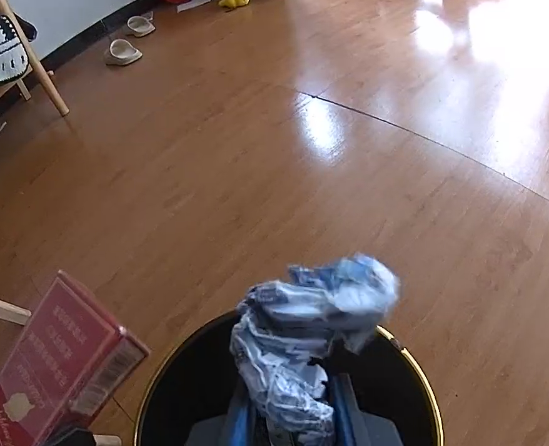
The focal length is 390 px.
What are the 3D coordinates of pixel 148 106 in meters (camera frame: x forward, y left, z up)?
(1.109, 0.386, 0.373)

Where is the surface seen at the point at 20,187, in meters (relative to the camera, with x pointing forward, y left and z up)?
(1.035, 0.807, 0.153)

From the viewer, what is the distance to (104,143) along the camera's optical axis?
103.6 cm

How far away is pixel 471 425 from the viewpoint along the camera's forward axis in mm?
419

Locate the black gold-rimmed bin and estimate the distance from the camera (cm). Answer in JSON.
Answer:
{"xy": [419, 394], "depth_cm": 25.0}

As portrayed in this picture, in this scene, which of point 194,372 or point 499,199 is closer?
point 194,372

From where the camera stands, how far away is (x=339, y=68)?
3.392 ft

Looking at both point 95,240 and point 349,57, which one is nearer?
point 95,240

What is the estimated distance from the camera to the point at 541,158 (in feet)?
2.31

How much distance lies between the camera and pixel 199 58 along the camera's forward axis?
1.26 metres

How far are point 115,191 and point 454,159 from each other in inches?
30.22

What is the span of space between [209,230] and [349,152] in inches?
13.02

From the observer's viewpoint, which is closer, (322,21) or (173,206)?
(173,206)

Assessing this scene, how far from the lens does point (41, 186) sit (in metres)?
0.99

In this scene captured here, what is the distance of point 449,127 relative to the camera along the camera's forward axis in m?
0.80

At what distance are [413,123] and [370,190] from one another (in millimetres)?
245

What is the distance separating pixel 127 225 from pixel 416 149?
63.2cm

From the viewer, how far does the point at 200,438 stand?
0.267 ft
